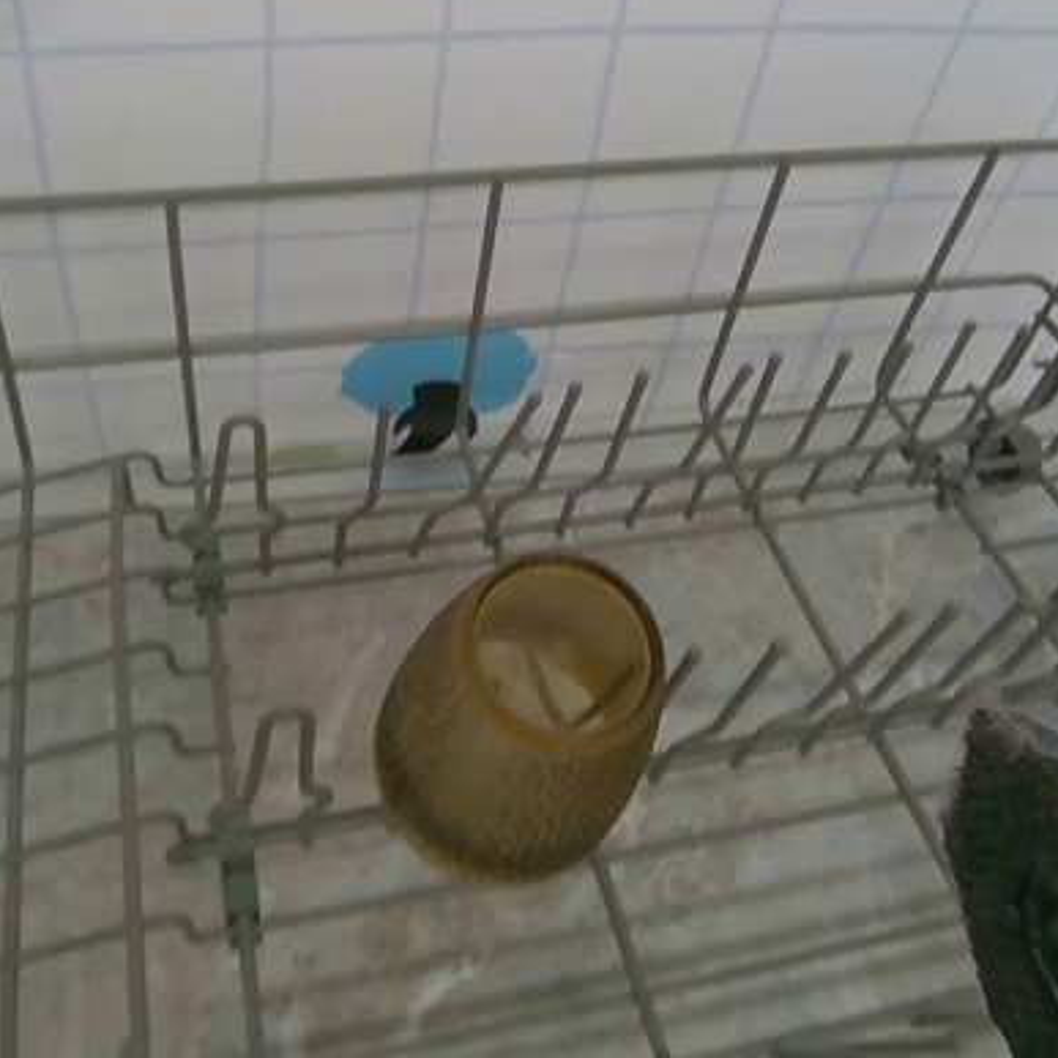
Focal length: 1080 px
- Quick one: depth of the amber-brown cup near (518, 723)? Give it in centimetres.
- 24.4 cm
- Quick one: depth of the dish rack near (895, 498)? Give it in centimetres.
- 47.8 cm
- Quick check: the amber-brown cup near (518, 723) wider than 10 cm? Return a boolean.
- false
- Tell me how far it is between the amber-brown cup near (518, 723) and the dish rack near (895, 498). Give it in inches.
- 11.9 in
